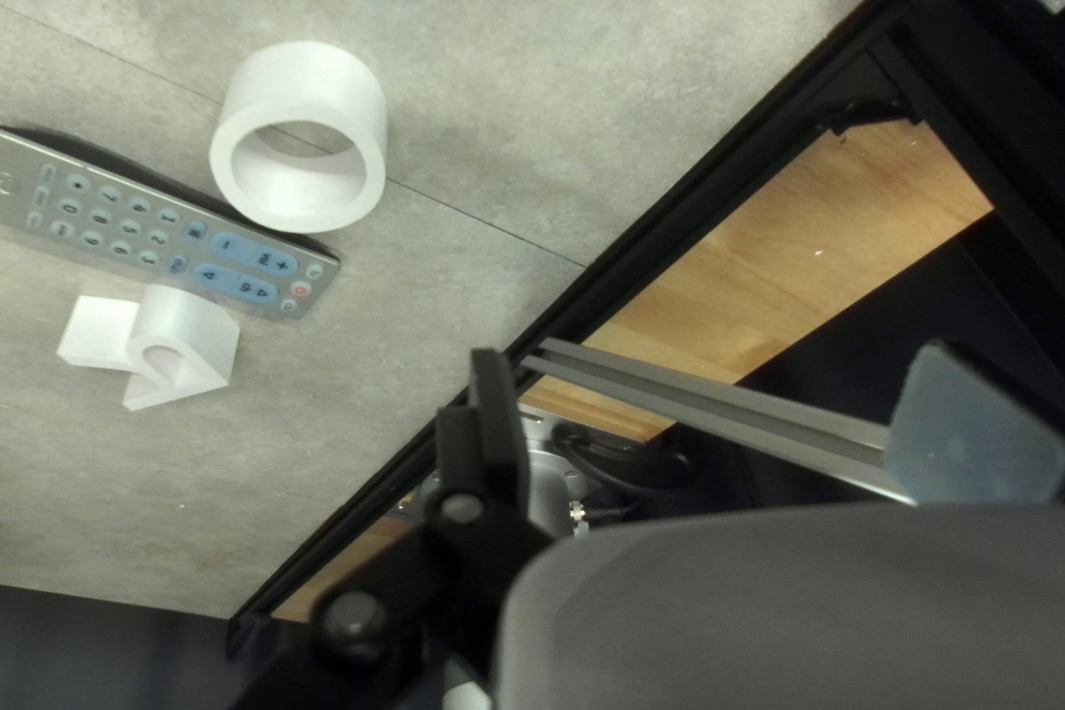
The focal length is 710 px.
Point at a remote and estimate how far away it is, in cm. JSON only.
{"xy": [58, 188], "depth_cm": 28.9}
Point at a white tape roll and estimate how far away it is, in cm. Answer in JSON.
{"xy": [299, 82], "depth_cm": 25.3}
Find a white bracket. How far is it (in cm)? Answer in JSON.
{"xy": [167, 336], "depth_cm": 34.5}
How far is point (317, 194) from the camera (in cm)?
29.5
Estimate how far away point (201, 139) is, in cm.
30.4
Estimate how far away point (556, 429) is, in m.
0.485
